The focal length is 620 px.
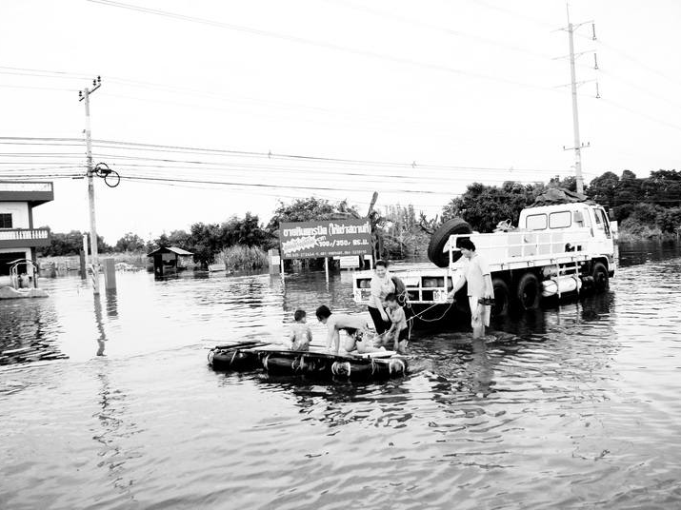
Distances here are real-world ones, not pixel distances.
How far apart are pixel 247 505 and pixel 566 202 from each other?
63.7 feet

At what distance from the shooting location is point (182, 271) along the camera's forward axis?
54592mm

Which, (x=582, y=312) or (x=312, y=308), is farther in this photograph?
(x=312, y=308)

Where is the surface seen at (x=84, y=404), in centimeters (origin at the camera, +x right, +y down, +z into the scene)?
(-369, 216, 892)

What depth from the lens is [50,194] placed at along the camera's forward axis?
150ft

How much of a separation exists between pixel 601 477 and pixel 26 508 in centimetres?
511

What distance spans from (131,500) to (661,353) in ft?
28.8

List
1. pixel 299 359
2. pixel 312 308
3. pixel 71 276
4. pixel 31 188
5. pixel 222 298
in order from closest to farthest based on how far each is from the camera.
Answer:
pixel 299 359 → pixel 312 308 → pixel 222 298 → pixel 31 188 → pixel 71 276

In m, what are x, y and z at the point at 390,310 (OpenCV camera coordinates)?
(0.97, 1.08, 12.01)

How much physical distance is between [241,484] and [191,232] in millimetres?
60650

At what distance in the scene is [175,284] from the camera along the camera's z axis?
3593 centimetres

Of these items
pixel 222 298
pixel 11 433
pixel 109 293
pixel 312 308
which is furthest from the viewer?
pixel 109 293

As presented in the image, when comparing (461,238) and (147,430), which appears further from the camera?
(461,238)

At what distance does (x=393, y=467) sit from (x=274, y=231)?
51.2 metres

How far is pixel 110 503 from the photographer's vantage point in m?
5.51

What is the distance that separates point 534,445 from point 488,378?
2985 millimetres

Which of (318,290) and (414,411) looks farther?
(318,290)

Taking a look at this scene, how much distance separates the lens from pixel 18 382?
10.6 metres

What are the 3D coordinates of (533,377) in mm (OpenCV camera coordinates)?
(2848, 1804, 9184)

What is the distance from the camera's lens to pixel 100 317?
2055cm

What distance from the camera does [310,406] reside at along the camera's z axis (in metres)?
8.29

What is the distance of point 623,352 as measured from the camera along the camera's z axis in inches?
424

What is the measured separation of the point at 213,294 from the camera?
89.9ft
